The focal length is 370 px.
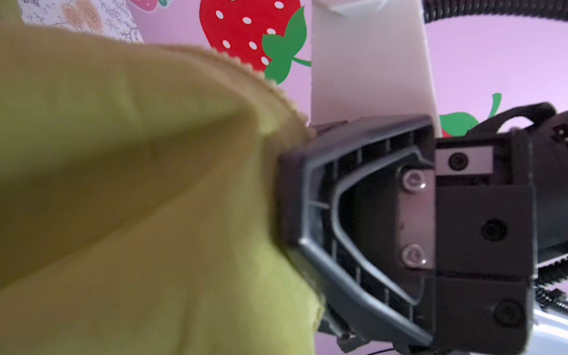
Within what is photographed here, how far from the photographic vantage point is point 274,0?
2.056 ft

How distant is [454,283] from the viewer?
11.7cm

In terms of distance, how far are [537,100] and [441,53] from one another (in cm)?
15.6

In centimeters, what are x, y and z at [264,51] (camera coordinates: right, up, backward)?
(-3.9, 19.8, -64.9)

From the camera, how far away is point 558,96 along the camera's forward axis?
1.987 feet

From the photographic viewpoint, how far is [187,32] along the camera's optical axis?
0.66 m

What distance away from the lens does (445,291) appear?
4.59 inches

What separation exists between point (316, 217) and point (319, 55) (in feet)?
0.31

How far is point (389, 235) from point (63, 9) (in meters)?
0.49

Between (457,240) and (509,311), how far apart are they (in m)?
0.02

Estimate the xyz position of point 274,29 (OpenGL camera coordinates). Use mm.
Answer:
(-21, 227, -638)

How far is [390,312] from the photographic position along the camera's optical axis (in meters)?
0.09

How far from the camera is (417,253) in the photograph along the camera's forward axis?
114 mm

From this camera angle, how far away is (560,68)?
595mm

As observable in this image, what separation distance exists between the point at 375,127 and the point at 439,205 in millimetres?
47

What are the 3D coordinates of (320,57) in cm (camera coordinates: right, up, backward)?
(1.3, 4.2, -14.8)

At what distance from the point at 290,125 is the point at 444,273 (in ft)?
0.25

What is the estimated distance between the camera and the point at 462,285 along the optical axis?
0.12m
